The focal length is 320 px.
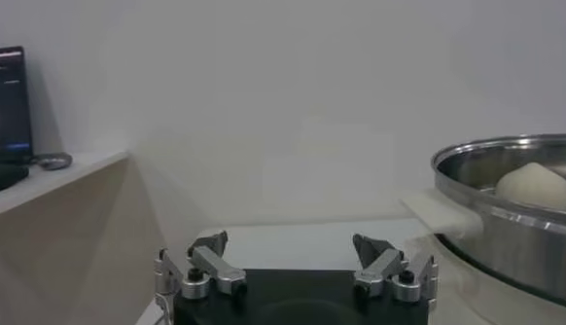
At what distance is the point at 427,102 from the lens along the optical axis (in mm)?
675

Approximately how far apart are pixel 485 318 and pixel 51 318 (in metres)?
1.101

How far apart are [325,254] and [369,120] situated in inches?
11.75

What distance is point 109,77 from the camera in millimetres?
730

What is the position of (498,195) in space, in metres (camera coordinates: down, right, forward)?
(0.042, 0.278, 0.412)

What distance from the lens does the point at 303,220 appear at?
29.69 inches

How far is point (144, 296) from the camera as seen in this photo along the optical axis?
2.818ft

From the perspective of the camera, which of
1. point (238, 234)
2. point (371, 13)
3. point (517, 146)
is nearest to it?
point (517, 146)

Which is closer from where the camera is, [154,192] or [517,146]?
[517,146]

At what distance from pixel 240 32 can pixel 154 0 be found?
20.2cm

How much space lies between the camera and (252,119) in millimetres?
718

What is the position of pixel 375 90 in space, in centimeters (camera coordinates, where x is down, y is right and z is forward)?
(-15.1, 19.6, 67.9)

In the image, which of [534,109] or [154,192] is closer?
[534,109]

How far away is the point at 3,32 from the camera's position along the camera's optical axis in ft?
2.402

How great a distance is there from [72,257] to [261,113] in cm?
65.1

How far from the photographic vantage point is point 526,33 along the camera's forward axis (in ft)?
2.063

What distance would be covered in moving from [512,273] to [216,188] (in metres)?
0.614

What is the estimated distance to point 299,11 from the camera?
658 millimetres

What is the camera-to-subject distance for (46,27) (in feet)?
2.358

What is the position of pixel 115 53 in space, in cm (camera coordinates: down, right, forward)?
(-24.8, -38.1, 71.6)

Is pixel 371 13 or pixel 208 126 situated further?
pixel 208 126

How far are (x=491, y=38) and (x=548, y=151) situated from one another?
32.5 centimetres

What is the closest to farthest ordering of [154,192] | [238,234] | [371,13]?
[371,13] → [238,234] → [154,192]
